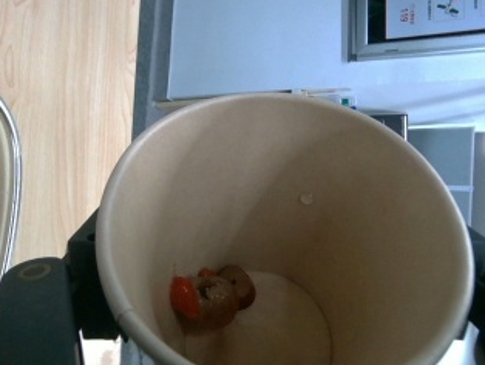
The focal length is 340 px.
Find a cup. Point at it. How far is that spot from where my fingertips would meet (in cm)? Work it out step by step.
Where the fingertips would meet: pixel (259, 198), depth ≈ 11.2 cm
Cup: pixel (339, 211), depth ≈ 11.0 cm
Forward = object depth - fingertip depth = 11.0 - 11.2 = -0.2 cm
Right of the fingertips ≈ 2.6 cm
Down from the fingertips ≈ 0.4 cm
Distance = sqrt(forward^2 + right^2 + down^2) = sqrt((-0.2)^2 + 2.6^2 + 0.4^2) = 2.6 cm
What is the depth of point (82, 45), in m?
0.378
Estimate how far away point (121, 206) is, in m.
0.075
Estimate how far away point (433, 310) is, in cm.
6.7
